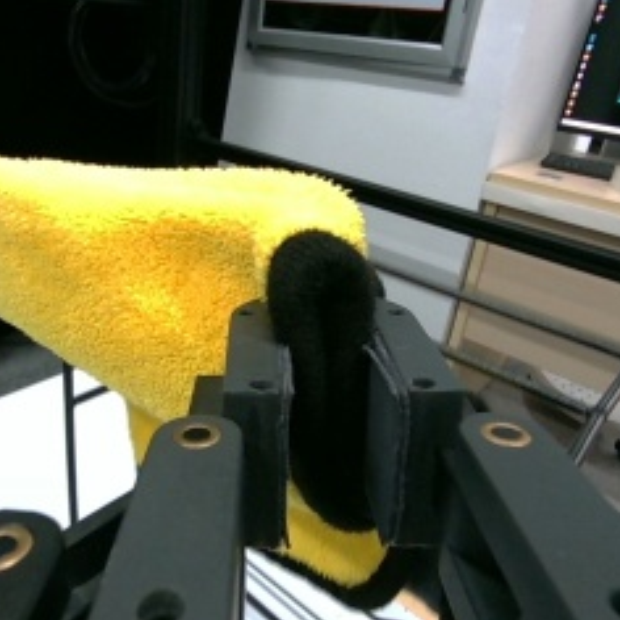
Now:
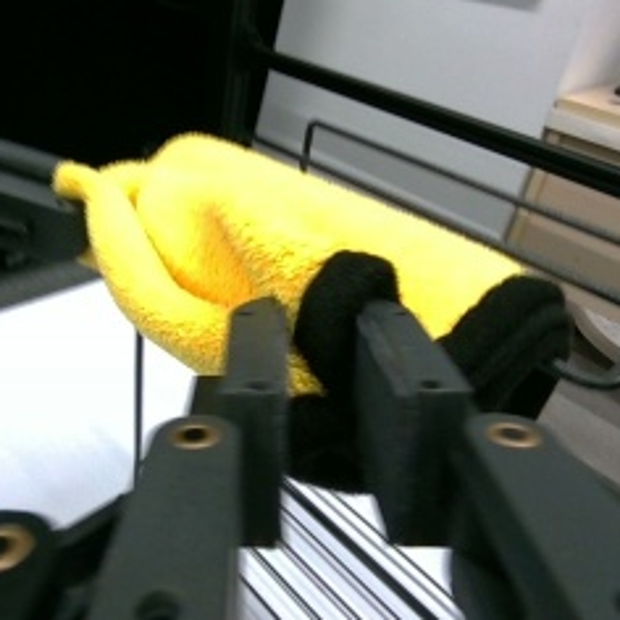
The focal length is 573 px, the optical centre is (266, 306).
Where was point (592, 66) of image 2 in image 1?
[517, 143]
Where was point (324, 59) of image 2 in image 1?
[268, 147]
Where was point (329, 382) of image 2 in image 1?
moved
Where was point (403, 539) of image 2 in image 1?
on the gripper
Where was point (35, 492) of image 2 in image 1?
out of view
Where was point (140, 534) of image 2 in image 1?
on the gripper
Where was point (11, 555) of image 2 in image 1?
on the gripper
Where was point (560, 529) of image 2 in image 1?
on the gripper
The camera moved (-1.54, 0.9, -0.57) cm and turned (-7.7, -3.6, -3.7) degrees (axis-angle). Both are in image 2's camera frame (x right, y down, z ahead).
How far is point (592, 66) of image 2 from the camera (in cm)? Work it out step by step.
Match in image 1: (517, 143)
Lens distortion: small
With the camera's turn undone = (517, 143) rotated by (7.7, 3.6, 3.7) degrees = (588, 69)
Shift in x = 588 - 592 = -4 px, too small to triangulate
Estimated depth: about 126.1 cm
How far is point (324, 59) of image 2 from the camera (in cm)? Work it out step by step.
Match in image 1: (268, 147)
Lens distortion: small
With the camera's turn undone = (268, 147) rotated by (7.7, 3.6, 3.7) degrees = (318, 61)
Shift in x = 318 - 324 = -6 px, too small to triangulate
Estimated depth: about 157.3 cm
